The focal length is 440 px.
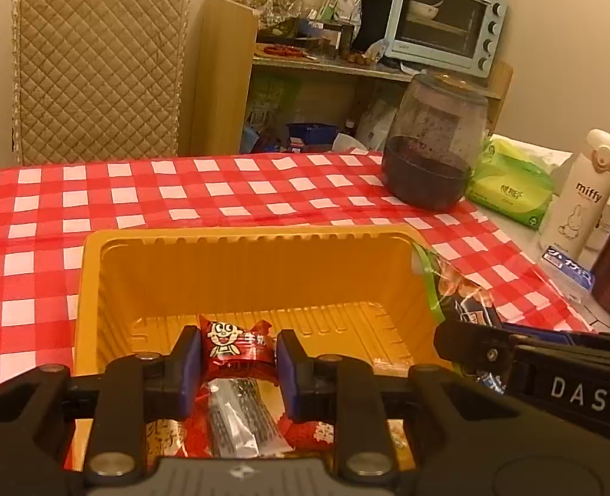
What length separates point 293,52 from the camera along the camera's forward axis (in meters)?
0.96

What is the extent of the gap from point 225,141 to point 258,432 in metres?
0.93

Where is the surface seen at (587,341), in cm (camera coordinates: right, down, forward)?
(13.7, 4.5, 17.4)

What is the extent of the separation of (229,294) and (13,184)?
0.978 ft

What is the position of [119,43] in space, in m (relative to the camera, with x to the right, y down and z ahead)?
(-0.423, -0.482, 0.886)

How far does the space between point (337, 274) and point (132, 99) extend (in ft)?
2.76

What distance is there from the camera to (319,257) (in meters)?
0.35

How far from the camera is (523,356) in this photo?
12.9 cm

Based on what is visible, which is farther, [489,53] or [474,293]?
[489,53]

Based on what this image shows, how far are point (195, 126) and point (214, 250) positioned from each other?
3.385ft

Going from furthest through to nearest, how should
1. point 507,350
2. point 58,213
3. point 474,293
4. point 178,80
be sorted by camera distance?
1. point 178,80
2. point 58,213
3. point 474,293
4. point 507,350

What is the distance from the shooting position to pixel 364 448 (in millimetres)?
67

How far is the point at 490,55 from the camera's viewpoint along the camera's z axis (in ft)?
4.12

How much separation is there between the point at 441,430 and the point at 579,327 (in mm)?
456

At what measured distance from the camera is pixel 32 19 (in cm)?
74.1

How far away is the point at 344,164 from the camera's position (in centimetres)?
62.0

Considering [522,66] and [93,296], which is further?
[522,66]

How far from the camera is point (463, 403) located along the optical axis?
0.291 ft

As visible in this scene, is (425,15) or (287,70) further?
(287,70)

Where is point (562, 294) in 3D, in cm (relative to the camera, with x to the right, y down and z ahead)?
(31.2, 5.7, 46.1)

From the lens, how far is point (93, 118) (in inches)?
37.10

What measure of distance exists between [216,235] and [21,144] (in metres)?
0.86

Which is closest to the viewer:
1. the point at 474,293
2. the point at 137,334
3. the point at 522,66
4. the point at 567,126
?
the point at 474,293
